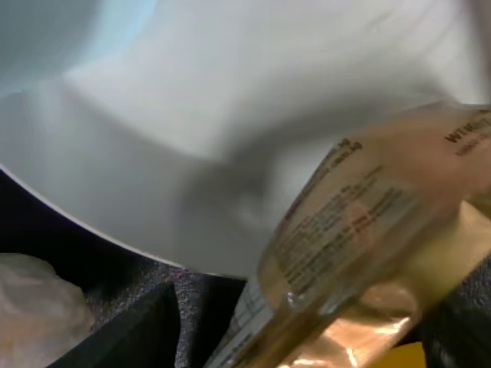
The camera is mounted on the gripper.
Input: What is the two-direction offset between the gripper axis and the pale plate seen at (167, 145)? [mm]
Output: left: 38 mm; up: 24 mm
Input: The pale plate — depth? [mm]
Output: about 117 mm
